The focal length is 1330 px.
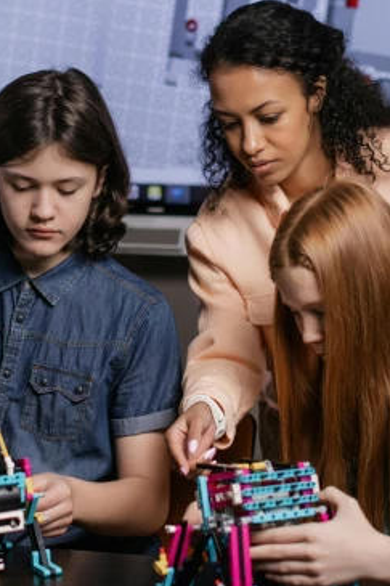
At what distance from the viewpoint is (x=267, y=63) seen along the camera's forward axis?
1948mm

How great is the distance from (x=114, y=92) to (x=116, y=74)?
4 centimetres

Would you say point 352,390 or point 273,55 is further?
point 273,55

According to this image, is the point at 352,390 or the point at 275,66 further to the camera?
the point at 275,66

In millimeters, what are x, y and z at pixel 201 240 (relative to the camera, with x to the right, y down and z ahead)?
(10, -84, 2100)

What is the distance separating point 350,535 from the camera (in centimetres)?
136

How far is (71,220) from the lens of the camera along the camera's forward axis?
182cm

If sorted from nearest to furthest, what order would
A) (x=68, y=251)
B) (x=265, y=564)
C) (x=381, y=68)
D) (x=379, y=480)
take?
1. (x=265, y=564)
2. (x=379, y=480)
3. (x=68, y=251)
4. (x=381, y=68)

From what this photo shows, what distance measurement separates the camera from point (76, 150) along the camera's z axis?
1822 mm

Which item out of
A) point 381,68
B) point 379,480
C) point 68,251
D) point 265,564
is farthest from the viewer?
point 381,68

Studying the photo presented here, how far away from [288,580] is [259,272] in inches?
31.9

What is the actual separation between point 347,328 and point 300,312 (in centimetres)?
7

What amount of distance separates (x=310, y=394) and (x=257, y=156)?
0.39 metres

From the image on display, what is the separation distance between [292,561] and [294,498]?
61 millimetres

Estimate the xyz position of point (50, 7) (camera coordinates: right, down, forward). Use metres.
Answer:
(-0.37, -0.72, 3.34)

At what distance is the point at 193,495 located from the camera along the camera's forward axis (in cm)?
194

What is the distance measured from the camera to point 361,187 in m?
1.65

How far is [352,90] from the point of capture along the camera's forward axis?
80.8 inches

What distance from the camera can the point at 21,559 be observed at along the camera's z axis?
1507 millimetres

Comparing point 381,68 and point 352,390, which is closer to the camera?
point 352,390

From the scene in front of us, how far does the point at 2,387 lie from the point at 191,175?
5.04 feet

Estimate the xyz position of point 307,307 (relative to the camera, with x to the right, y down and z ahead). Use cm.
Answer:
(14, 2, 162)

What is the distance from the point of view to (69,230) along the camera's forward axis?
72.0 inches
